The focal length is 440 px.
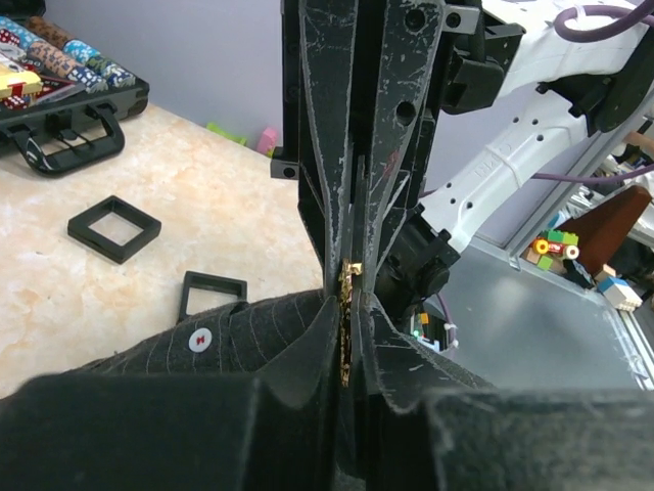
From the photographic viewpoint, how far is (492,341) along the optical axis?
640mm

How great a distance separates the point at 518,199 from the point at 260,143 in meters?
0.487

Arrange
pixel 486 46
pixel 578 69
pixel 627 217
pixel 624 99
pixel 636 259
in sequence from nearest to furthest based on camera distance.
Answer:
pixel 486 46 < pixel 578 69 < pixel 624 99 < pixel 627 217 < pixel 636 259

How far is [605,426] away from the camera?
1.21 inches

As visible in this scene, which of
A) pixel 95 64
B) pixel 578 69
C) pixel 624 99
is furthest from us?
pixel 95 64

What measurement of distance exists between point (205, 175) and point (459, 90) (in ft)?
1.552

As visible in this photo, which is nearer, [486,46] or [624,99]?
[486,46]

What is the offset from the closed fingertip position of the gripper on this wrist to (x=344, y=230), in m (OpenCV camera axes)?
(-0.002, -0.025, 0.015)

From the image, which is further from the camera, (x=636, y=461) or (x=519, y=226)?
(x=519, y=226)

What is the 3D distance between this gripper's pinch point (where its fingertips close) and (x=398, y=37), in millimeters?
98

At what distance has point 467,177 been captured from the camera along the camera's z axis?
48.8 cm

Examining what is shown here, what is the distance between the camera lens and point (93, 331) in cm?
42.8

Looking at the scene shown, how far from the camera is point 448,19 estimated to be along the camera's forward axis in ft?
0.576

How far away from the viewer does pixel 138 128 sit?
2.280 feet

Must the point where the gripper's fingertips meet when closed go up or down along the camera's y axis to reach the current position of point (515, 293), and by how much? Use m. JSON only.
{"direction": "down", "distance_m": 0.065}

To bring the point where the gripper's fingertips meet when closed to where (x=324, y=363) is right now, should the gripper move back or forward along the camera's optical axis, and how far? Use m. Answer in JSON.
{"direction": "back", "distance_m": 0.063}

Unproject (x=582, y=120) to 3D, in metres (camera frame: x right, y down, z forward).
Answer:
(0.265, -0.130, 0.440)

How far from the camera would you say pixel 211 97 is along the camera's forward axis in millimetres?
809

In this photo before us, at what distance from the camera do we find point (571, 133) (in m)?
0.450

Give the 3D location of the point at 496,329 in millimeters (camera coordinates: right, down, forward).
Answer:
(260, 130, 664)

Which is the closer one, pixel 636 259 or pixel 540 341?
pixel 540 341

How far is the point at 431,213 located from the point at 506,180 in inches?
3.48

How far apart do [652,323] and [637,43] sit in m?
2.954

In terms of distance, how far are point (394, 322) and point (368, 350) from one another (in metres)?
0.487

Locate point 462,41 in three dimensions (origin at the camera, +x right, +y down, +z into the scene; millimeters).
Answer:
(86, -129, 275)

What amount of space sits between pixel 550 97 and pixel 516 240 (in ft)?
1.399

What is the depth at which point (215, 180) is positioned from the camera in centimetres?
67.1
